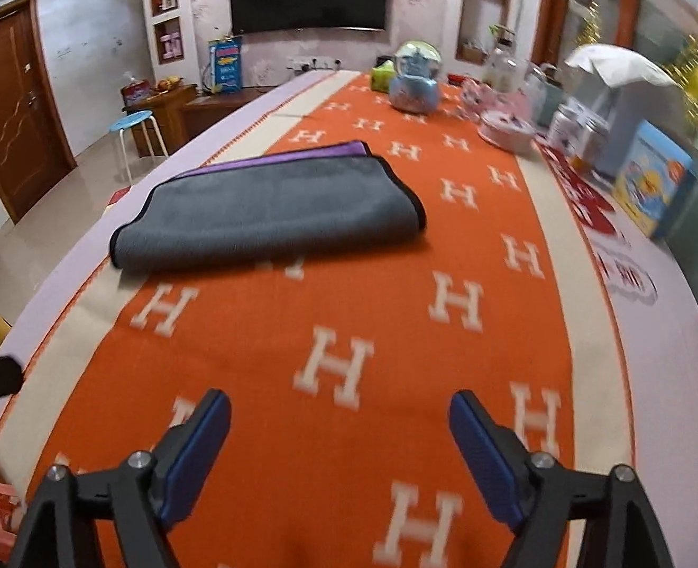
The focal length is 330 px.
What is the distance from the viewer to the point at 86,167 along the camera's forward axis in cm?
217.7

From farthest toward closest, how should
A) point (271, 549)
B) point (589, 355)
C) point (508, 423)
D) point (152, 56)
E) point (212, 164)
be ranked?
point (152, 56), point (212, 164), point (589, 355), point (508, 423), point (271, 549)

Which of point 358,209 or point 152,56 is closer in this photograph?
point 358,209

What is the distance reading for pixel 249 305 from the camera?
24.2cm

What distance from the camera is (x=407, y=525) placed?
0.142 m

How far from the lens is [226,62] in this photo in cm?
189.7

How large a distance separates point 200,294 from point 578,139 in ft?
2.202

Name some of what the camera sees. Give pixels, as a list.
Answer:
- white appliance [624,99]

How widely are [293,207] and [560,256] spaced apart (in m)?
0.292

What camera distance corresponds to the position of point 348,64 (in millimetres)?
1866

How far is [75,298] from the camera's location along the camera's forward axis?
239mm

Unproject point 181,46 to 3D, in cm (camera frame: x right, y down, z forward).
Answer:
(-129.9, -191.6, 179.4)

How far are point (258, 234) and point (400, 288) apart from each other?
5.08 inches

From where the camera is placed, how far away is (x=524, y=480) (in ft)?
0.204

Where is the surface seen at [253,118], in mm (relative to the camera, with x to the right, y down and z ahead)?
(-176, -314, 535)

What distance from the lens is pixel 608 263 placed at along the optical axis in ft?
1.008

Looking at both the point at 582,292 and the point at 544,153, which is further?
the point at 544,153

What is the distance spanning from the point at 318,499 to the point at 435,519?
69 mm
